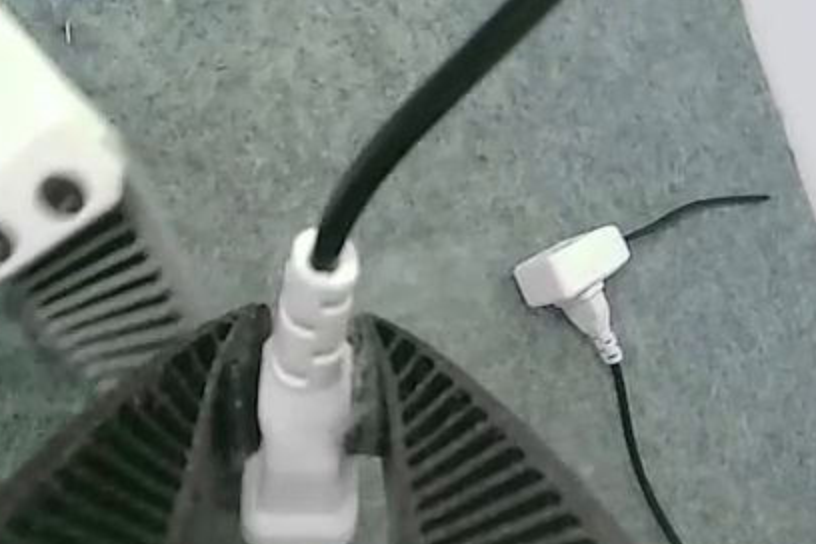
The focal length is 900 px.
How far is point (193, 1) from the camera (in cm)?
38.3
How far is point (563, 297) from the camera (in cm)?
39.1
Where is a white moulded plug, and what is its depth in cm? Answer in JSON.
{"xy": [301, 481], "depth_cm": 11.4}
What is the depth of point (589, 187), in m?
0.448
